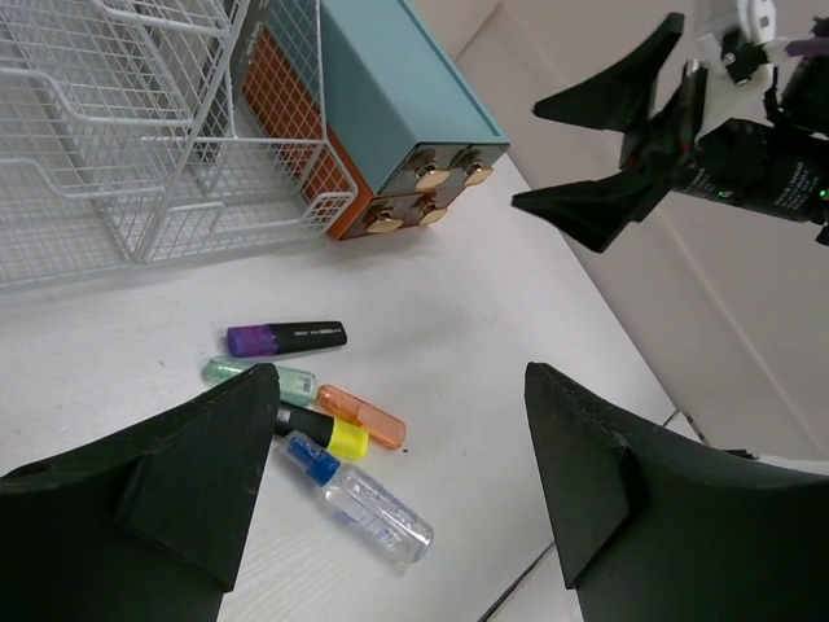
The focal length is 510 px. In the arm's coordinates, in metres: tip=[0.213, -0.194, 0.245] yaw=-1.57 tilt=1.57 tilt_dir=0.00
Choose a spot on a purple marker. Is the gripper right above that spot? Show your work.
Purple marker: pixel (266, 340)
Going straight down, the gripper lands at: (182, 554)
Gap right in the image ~ 0.015 m
Gap up in the image ~ 0.155 m
Image right, in the arm's axes = (cos(yaw), sin(yaw)) = (cos(-1.57), sin(-1.57)) = (0.001, -1.000)
Image up, in the arm's axes = (-sin(yaw), cos(yaw)) = (1.000, 0.001)
Move = gap right * image right + gap up * image up = 0.015 * (0.001, -1.000) + 0.155 * (1.000, 0.001) = (0.155, -0.015) m
Goal = tip + move = (0.213, -0.194) + (0.155, -0.015) = (0.368, -0.209) m
Distance to move = sqrt(0.155**2 + (-0.015)**2) = 0.156 m
Lined up (within 0.02 m)? 0.156 >= 0.02, so no
